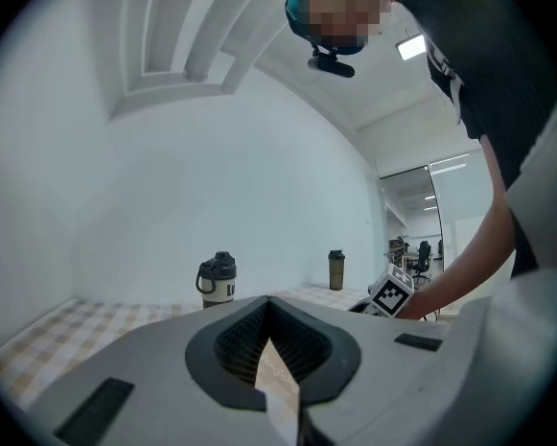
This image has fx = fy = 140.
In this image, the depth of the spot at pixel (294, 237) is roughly 32 inches.
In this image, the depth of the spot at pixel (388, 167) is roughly 84 inches.
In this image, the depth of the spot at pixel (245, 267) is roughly 24 inches.
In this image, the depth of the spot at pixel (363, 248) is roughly 58 inches.
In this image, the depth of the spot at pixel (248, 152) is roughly 27 inches.
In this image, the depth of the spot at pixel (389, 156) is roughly 82 inches.
